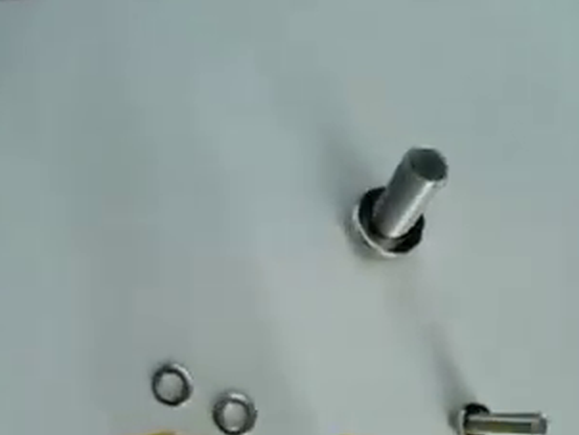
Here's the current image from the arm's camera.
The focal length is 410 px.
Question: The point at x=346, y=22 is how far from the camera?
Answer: 11.0 inches.

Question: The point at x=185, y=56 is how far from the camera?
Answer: 9.8 inches.

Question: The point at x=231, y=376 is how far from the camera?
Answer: 6.6 inches.

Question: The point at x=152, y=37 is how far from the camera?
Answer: 10.2 inches.

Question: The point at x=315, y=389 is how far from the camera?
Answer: 6.6 inches.

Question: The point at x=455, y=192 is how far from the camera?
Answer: 8.7 inches.

